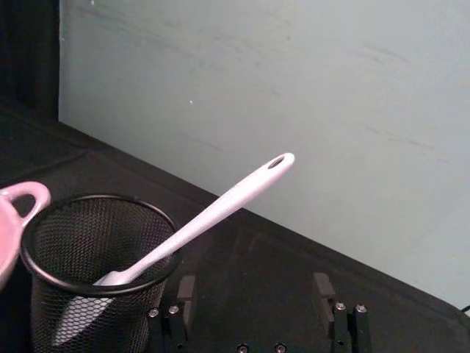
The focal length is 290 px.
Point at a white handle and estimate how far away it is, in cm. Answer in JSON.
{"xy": [268, 173], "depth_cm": 16.3}
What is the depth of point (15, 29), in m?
0.725
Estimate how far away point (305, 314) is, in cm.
30.9
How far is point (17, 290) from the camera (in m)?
0.236
